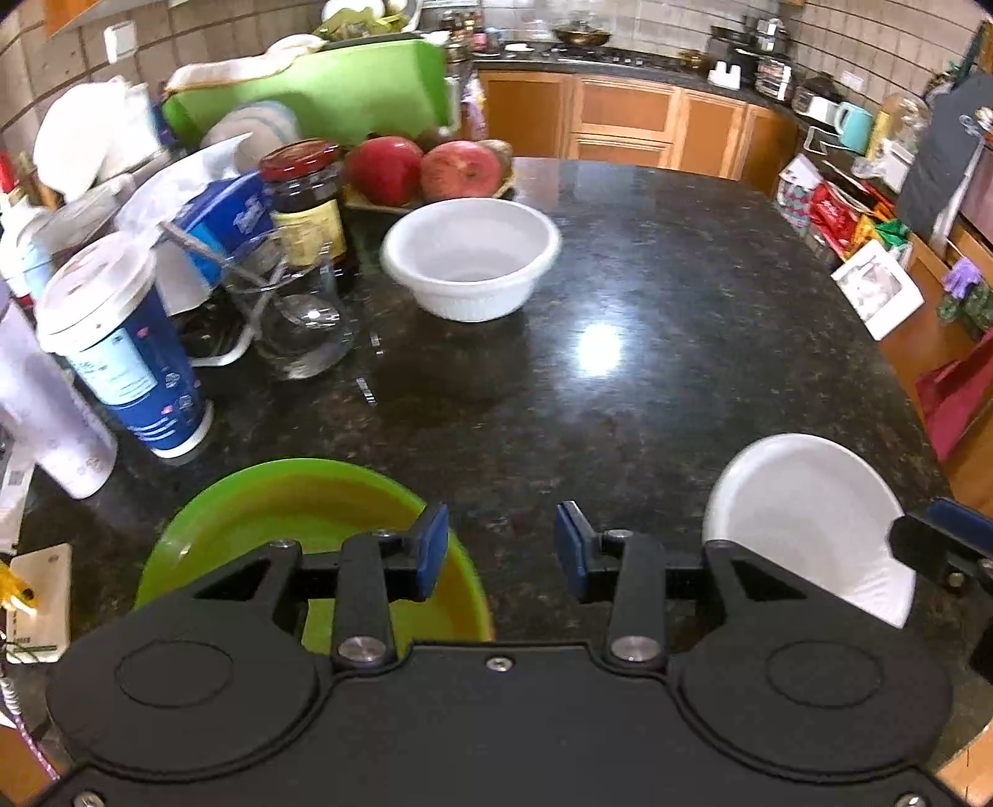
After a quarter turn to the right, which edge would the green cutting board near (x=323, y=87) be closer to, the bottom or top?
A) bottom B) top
B
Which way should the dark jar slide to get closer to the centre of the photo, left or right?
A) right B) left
A
